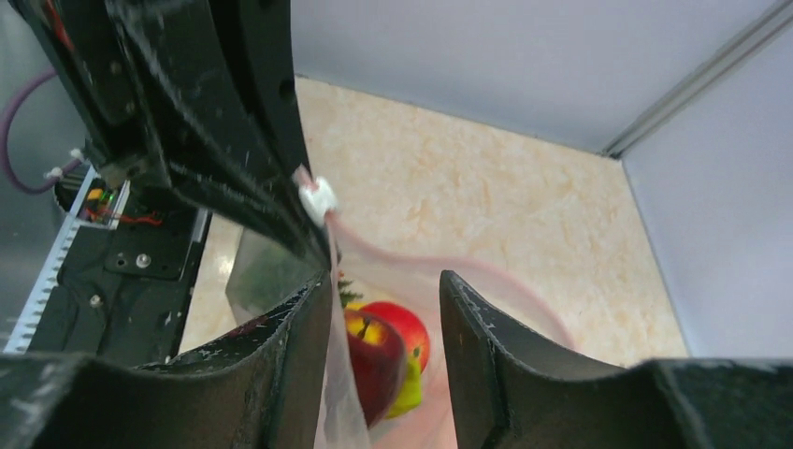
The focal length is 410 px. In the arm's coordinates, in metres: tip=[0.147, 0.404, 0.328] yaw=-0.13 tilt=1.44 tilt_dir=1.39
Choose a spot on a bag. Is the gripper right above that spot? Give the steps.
Bag: pixel (395, 278)
Going straight down, the gripper lands at: (276, 404)
Error right in the image ≈ 0.122 m
Error up in the image ≈ 0.153 m
Image right, in the arm's axes = (cos(yaw), sin(yaw)) = (cos(-0.13), sin(-0.13)) = (0.992, -0.130)
Image up, in the arm's axes = (-sin(yaw), cos(yaw)) = (0.130, 0.992)
Move = error right × image right + error up × image up = 0.122 × (0.992, -0.130) + 0.153 × (0.130, 0.992) = (0.141, 0.136) m
Goal = tip + move = (0.147, 0.404) + (0.141, 0.136) = (0.288, 0.540) m
Length of the move = √(0.141² + 0.136²) = 0.196 m
Lined up (within 0.02 m)? 0.196 ≥ 0.02, so no
